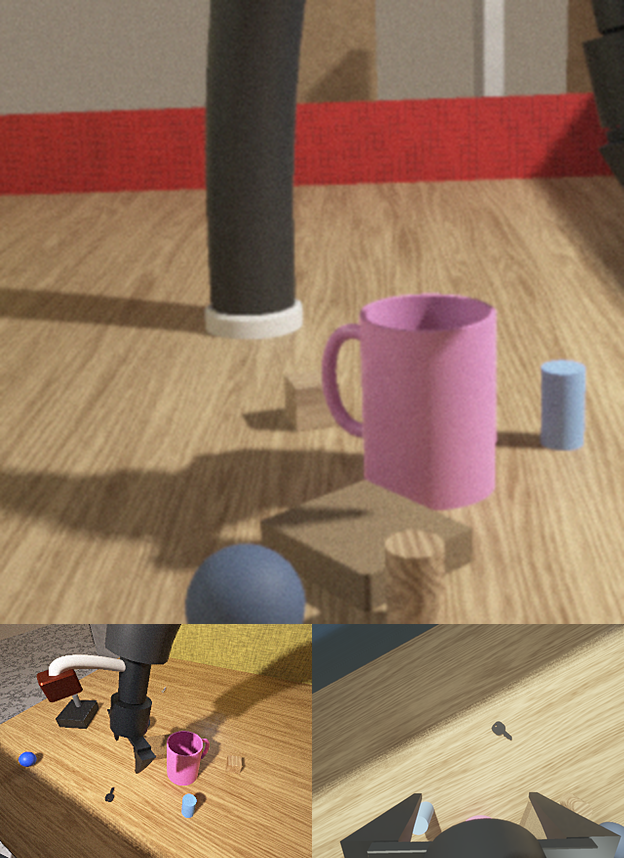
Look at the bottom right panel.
Of the two, the point at [321, 740] and the point at [344, 661], the one nearest the camera is the point at [321, 740].
Relative to the camera, the cylinder at [423, 818] sits at a depth of 27cm.
Along the camera's viewing axis, the point at [501, 734] is 32cm out.
By my estimate, the key at [500, 730] is 32cm from the camera.
